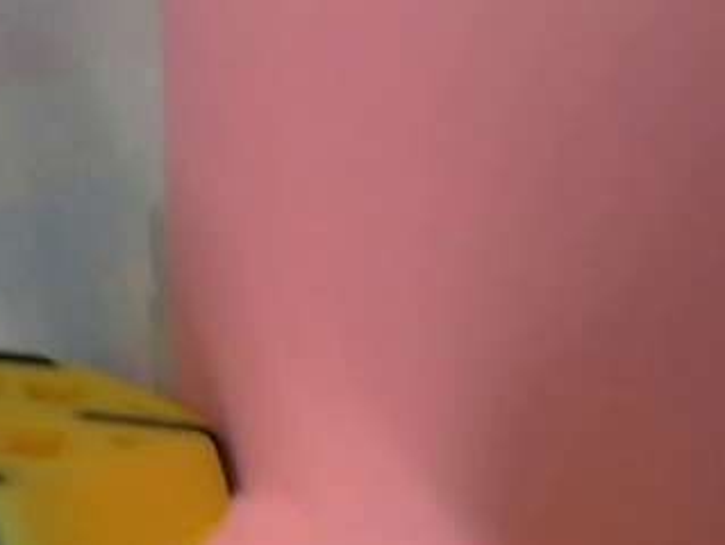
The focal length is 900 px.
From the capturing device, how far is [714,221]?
0.248 feet

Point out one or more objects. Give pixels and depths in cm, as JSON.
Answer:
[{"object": "sheet", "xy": [601, 151], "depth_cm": 8.1}]

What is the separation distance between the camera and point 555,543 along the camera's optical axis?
3.88 inches

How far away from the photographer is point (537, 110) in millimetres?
85

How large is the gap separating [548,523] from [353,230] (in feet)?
0.132

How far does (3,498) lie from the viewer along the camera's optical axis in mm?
112

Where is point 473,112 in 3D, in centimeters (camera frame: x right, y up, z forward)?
(1.1, 1.6, 9.0)

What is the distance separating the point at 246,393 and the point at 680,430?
7.0 cm

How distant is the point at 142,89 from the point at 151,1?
0.045 feet

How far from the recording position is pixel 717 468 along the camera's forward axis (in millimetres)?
82

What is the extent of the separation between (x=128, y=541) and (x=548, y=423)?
0.066 m

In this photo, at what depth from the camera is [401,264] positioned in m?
0.104

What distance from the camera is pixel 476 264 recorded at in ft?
0.314

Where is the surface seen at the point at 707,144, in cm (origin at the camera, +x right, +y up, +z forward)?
(2.8, 1.0, 7.4)

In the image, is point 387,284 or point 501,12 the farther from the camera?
point 387,284

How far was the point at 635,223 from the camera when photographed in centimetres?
8.1

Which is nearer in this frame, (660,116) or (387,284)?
(660,116)

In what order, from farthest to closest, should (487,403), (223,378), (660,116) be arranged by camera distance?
(223,378) > (487,403) > (660,116)
